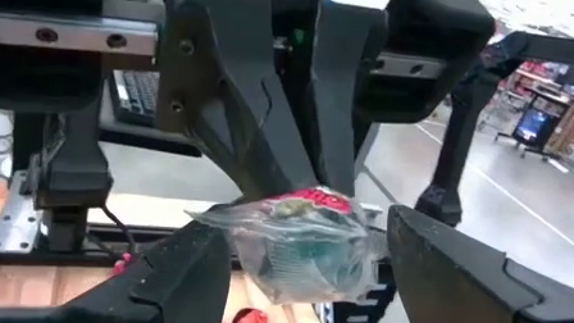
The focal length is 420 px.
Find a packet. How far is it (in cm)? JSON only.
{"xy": [303, 250], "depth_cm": 9.1}
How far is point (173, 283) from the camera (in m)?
0.064
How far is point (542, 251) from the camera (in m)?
2.955
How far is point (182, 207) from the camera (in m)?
0.753
